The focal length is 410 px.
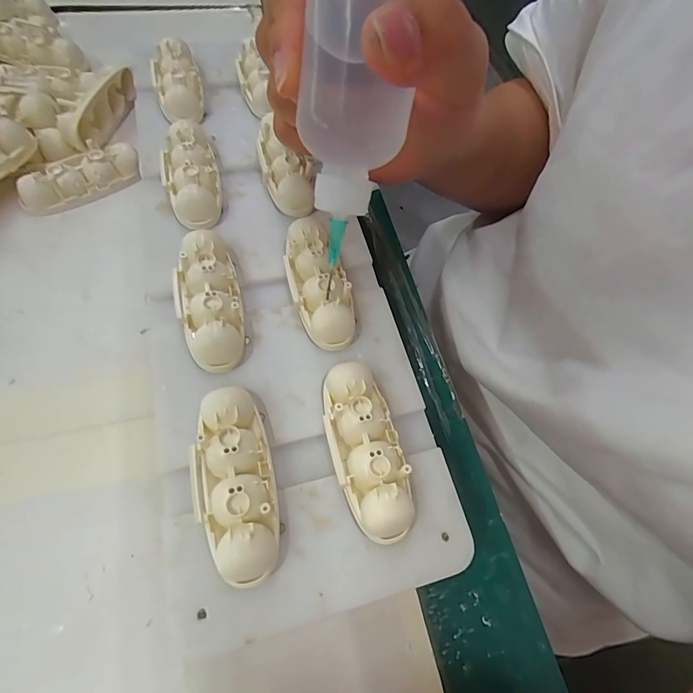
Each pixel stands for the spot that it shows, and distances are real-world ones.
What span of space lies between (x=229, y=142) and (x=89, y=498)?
0.18m

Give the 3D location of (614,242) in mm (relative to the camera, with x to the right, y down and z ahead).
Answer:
(106, -41, 159)

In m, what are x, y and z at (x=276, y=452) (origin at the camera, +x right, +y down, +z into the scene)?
(-0.026, 0.039, 0.153)

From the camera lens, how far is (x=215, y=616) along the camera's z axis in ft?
0.41

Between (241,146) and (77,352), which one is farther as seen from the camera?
(241,146)

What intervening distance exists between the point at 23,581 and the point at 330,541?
0.346 feet

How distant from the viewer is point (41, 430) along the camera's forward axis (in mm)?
165

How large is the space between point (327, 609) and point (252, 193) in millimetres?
181

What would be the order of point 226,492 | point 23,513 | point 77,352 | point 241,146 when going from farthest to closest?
point 241,146 > point 77,352 > point 23,513 > point 226,492

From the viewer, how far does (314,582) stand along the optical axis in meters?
0.13

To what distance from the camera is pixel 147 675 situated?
0.439 feet

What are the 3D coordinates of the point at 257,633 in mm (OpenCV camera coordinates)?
(-27, 86, 125)

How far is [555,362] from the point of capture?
199mm

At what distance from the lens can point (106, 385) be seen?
0.17 m

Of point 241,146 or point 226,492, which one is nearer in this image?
point 226,492

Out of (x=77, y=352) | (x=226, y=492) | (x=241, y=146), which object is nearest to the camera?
(x=226, y=492)

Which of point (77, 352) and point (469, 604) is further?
point (77, 352)

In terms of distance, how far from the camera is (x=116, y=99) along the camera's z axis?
244mm

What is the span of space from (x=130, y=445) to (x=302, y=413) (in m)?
0.07

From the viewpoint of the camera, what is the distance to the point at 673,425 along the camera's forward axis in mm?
145

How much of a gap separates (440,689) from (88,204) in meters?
0.27

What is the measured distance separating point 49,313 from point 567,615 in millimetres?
367

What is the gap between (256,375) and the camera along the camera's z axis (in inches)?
6.41
